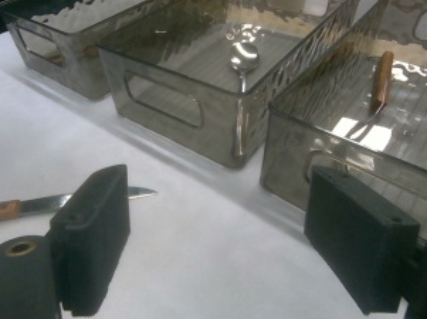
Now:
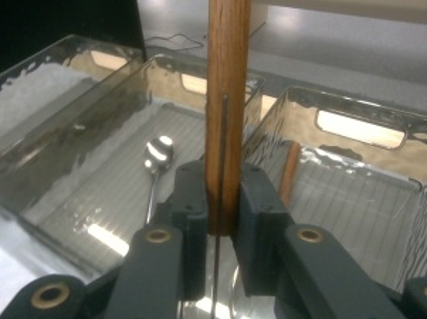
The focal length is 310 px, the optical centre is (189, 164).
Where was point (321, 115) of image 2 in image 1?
[423, 20]
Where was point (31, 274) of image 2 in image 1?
[122, 141]
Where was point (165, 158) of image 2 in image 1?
[254, 56]
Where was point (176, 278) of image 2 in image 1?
on the gripper
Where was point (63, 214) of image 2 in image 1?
[148, 99]
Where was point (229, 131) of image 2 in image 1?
moved
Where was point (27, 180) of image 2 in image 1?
[125, 51]
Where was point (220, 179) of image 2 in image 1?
moved
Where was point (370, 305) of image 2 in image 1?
on the gripper
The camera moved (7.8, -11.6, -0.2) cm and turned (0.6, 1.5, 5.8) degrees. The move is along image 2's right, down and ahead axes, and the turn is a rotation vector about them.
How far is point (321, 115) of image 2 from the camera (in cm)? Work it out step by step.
In image 1: (423, 20)
Lens distortion: small
Corrected for the turn = (423, 20) rotated by (-0.6, -1.5, -5.8) degrees = (394, 5)
Disparity in y = 5 − 115 = -110 px
Pixels from centre = 5 − 164 = -159 px
Depth = (focal length × move down − pixels from centre × move ahead) / disparity = (310 × (-11.6) − (-159) × (-0.2)) / (-110) = (-3596 − 31.8) / (-110) = -3627.8 / (-110) = 33.0 cm
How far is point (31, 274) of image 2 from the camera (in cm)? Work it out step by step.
In image 1: (122, 141)
Lens distortion: small
Corrected for the turn = (122, 141) rotated by (-0.6, -1.5, -5.8) degrees = (112, 151)
Disparity in y = 151 − 274 = -123 px
Pixels from centre = 151 − 164 = -13 px
Depth = (focal length × move down − pixels from centre × move ahead) / disparity = (310 × (-11.6) − (-13) × (-0.2)) / (-123) = (-3596 − 2.6) / (-123) = -3598.6 / (-123) = 29.3 cm
